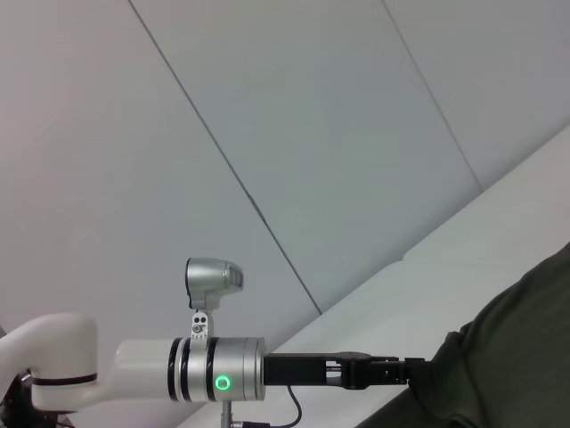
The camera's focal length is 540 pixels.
Depth-wise, of pixel (x=439, y=184) and the shirt at (x=516, y=357), the nearer is the shirt at (x=516, y=357).
The distance from the camera to pixel (x=526, y=194) comes out to 85.0cm.
The camera is separated from pixel (x=517, y=77) by 103.2cm.
The camera sees pixel (x=122, y=171) at a depth of 77.5cm.
Along the camera's viewing axis, pixel (x=73, y=236) is 75.6cm out.
Pixel (x=517, y=77) and the shirt at (x=516, y=357) sit about 70.8cm from each other.
The Euclidean distance from pixel (x=526, y=194) to pixel (x=135, y=302) measures 61.8cm.
